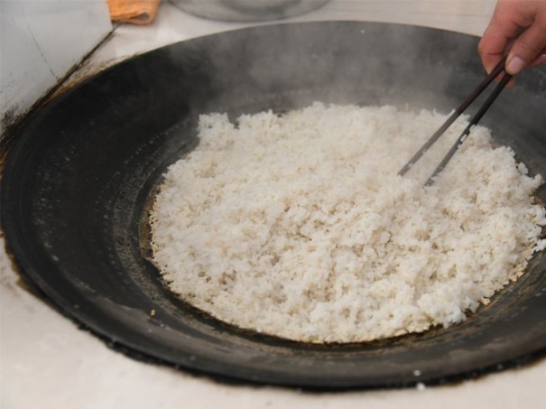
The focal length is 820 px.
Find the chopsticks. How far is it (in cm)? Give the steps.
Pixel: (456, 116)
Edge pixels: (402, 175), (504, 58)
Apparent span = √((504 − 402)² + (175 − 58)²) = 155 px
Real span ≈ 16.2 cm
Depth = focal length × real span ÷ apparent span = 820 × 16.2 ÷ 155 = 85.7 cm
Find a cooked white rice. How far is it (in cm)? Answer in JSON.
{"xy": [342, 222], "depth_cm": 82.0}
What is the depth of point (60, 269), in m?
0.723
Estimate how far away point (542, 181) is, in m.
0.884
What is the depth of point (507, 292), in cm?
77.8
